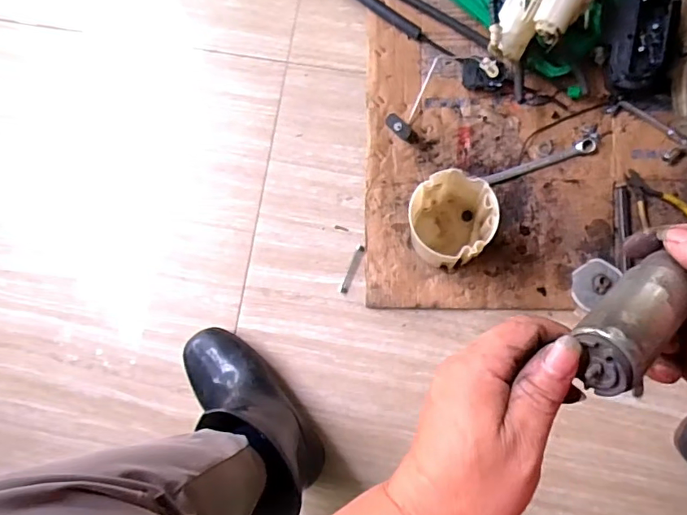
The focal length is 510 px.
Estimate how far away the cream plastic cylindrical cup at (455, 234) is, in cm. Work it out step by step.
Opposite edges: (450, 168), (450, 269)
Physical size ≈ 12.5 cm
Size in the image = 269 - 168 = 101 px
Depth = focal length × physical size / size in the image = 510 × 12.5 / 101 = 63.1 cm
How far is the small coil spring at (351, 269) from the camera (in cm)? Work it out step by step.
Opposite edges: (362, 245), (342, 294)
Physical size ≈ 7.4 cm
Size in the image = √((362 - 342)² + (294 - 245)²) = 53 px
Depth = focal length × physical size / size in the image = 510 × 7.4 / 53 = 71.2 cm
